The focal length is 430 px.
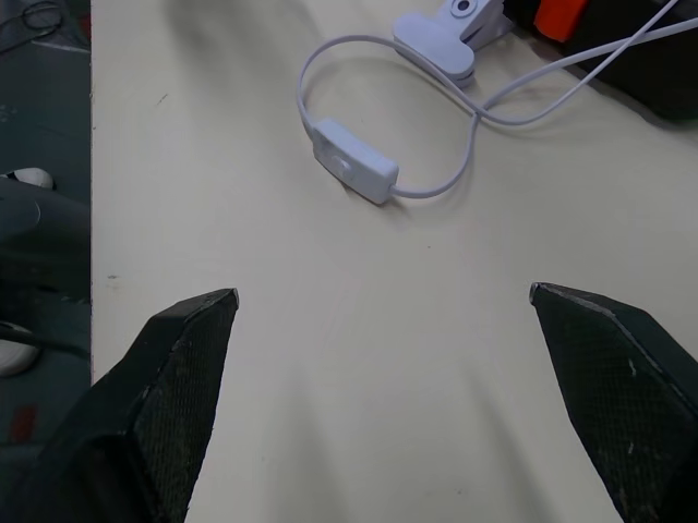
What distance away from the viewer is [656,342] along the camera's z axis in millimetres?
68

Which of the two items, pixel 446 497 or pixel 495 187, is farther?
pixel 495 187

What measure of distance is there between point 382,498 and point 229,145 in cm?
21.2

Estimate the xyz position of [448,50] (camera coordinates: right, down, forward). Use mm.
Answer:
(74, -149, 301)

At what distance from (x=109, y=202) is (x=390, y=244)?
6.33 inches

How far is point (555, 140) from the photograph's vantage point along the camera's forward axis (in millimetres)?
285

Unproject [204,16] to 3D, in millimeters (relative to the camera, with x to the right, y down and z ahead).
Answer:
(-107, -188, 327)

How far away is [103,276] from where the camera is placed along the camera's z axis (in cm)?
22.2

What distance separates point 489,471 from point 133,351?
17.0cm

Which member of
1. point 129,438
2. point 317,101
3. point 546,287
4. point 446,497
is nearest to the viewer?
point 129,438

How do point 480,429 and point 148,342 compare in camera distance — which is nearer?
point 148,342

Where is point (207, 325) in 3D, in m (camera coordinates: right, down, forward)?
(-0.026, 0.012, 0.083)

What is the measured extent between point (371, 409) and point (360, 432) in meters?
0.01

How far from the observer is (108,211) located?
0.24m

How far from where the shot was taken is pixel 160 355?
66mm

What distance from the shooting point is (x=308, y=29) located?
1.074 feet

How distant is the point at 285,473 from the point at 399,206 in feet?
0.50

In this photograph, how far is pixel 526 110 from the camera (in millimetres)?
298

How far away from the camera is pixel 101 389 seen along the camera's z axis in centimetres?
6.1

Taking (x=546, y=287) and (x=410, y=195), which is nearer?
(x=546, y=287)

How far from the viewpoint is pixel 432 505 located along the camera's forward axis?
177 millimetres

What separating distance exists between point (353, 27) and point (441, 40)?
72 millimetres

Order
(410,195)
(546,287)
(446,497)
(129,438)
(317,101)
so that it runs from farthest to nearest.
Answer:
(317,101) > (410,195) > (446,497) > (546,287) > (129,438)
